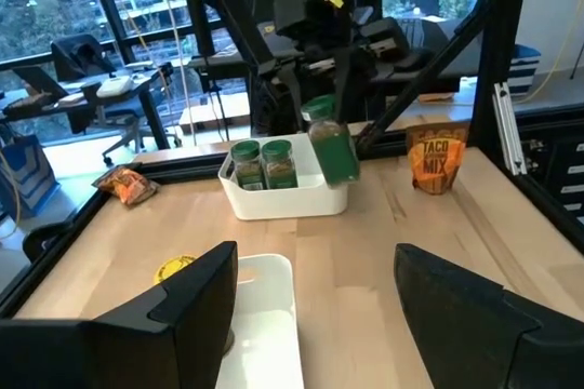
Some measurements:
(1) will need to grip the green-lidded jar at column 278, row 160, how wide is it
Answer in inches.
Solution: Around 1.7 in across.
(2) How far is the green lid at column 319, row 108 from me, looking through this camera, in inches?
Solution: Its depth is about 15.3 in.
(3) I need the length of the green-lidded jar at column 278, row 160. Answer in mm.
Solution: About 72 mm, I think.
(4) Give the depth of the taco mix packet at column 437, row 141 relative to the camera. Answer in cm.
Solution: Approximately 49.1 cm.
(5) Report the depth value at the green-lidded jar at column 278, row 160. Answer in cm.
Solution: Close to 50.9 cm.
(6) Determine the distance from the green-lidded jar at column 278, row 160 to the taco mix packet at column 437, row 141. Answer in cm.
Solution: roughly 22.6 cm
